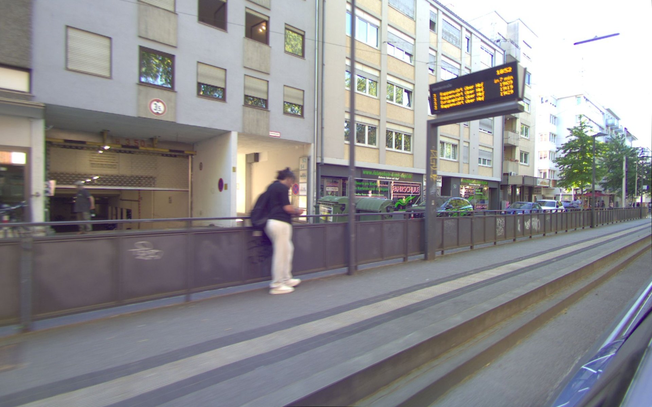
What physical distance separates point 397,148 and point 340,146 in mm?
5045

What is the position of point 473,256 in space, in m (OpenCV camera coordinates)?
(3.17, 1.15, 7.04)

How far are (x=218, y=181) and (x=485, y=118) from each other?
23809 mm

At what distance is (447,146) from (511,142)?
12420 millimetres

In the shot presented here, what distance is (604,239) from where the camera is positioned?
10.1m

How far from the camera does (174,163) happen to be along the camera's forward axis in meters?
19.7

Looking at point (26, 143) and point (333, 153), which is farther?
point (333, 153)

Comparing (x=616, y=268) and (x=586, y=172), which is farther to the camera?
(x=586, y=172)

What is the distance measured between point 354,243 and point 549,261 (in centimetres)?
388

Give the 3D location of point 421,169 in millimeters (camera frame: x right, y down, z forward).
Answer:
(6677, -1935, 22446)

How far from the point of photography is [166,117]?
1224 centimetres

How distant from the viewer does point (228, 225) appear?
13.9ft

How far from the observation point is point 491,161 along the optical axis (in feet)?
98.0

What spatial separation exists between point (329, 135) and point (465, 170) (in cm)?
1453

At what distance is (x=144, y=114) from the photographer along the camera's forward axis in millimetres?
11748

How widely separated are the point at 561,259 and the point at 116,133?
55.1 ft

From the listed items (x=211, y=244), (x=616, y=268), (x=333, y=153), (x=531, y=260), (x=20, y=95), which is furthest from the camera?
(x=333, y=153)

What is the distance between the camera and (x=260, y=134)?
1495 centimetres

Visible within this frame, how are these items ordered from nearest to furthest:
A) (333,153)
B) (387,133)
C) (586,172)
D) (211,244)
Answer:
(211,244) < (333,153) < (387,133) < (586,172)

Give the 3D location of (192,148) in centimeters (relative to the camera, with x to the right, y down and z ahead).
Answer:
(-663, -255, 1730)

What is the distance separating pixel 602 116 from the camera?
57595 millimetres

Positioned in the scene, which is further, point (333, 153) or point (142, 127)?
point (333, 153)

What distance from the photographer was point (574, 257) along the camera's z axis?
697cm
